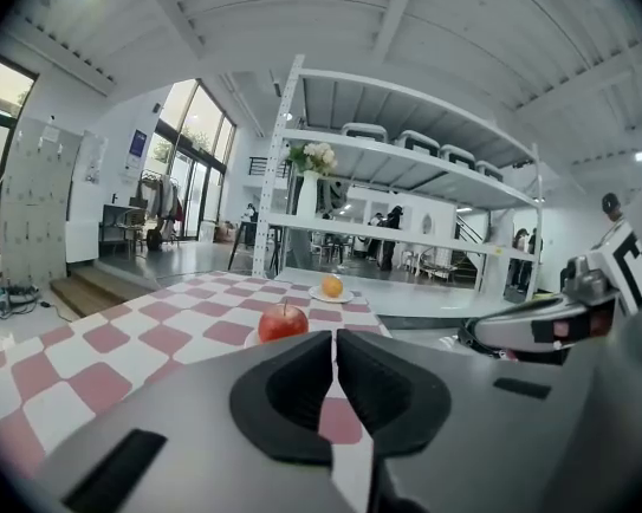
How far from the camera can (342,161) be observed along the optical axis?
1.03 meters

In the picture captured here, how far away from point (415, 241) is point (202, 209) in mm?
5481

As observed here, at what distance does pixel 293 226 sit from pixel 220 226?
5.03 meters

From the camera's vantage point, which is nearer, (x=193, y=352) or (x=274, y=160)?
(x=193, y=352)

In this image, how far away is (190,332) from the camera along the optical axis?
0.908 ft

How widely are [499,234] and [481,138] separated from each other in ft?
3.31

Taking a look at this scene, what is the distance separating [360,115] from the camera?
3.482 ft

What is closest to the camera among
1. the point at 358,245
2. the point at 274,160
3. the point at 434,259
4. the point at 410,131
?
the point at 274,160

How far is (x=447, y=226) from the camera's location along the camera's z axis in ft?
11.76

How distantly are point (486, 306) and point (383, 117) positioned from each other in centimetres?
156.7

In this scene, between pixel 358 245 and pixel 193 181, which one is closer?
pixel 193 181

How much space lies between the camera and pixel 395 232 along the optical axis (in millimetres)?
803

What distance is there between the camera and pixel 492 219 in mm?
1378

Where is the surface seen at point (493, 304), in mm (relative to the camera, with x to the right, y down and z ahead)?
(1325, 393, 1014)

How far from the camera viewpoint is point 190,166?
374.6 centimetres

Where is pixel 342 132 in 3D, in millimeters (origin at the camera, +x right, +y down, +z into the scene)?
(119, -745, 933)

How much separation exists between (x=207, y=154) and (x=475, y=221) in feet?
26.96

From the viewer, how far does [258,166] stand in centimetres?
588.5

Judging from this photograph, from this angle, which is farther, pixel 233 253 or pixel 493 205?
pixel 233 253

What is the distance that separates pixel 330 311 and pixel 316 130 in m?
1.50

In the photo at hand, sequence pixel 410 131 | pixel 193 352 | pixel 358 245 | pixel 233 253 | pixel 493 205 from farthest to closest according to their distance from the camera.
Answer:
pixel 358 245, pixel 233 253, pixel 493 205, pixel 410 131, pixel 193 352

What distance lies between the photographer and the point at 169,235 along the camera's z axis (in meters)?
3.15

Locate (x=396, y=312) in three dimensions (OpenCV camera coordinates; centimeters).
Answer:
(37.7, 28.7, 83.3)
